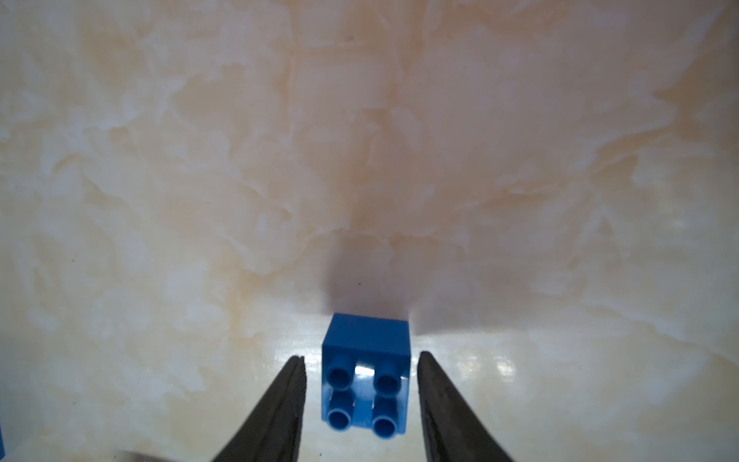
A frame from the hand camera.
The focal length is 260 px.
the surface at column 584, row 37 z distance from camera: 8.1 cm
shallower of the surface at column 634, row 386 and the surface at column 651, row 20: the surface at column 651, row 20
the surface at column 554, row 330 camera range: 10.0 cm
